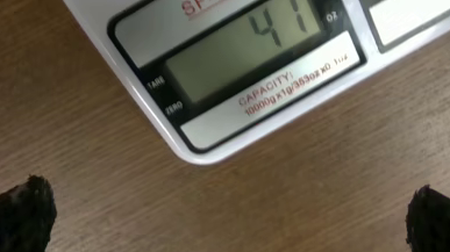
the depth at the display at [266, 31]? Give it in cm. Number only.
12.1
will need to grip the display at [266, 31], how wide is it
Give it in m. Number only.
0.017
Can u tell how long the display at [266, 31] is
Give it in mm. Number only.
49
